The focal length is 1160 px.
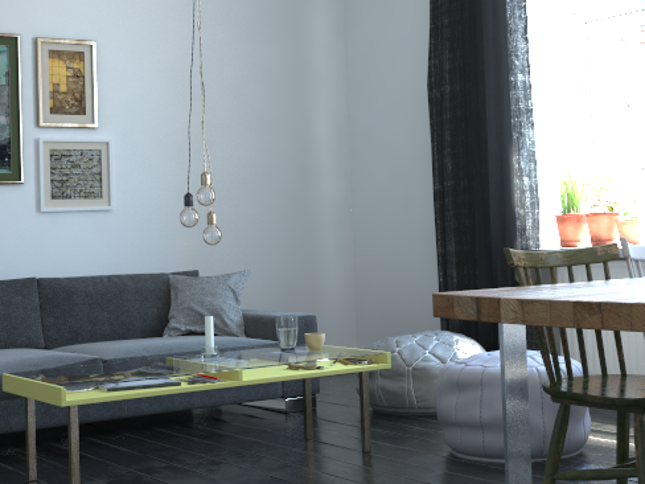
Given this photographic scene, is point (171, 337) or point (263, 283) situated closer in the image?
point (171, 337)

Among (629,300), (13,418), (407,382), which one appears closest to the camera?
(629,300)

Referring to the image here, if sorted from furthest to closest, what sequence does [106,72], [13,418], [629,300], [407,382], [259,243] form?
[259,243], [106,72], [407,382], [13,418], [629,300]

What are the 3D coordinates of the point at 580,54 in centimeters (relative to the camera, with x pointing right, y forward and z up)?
(144, 647, 104)

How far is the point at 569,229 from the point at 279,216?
6.17 ft

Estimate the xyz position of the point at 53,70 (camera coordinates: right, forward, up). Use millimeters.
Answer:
(-1495, 6400, 952)

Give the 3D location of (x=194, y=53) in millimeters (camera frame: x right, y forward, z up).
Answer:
(-764, 6902, 1128)

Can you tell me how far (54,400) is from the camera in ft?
13.1

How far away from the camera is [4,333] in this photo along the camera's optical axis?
19.0ft

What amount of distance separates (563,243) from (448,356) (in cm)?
106

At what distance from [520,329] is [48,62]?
4.09 metres

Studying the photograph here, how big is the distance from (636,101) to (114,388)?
3386 mm

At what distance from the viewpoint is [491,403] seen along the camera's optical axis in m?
4.44

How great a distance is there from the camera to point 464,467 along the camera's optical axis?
4.41 meters

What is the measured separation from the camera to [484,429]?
14.7 ft

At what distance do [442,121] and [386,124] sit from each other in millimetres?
733

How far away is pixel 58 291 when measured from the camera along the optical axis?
6.00m

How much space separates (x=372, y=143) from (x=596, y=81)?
1530mm

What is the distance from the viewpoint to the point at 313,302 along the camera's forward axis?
24.1 feet

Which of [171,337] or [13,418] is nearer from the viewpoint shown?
[13,418]

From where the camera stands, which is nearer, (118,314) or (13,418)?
(13,418)

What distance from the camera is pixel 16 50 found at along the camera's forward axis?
20.6ft

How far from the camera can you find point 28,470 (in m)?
4.41
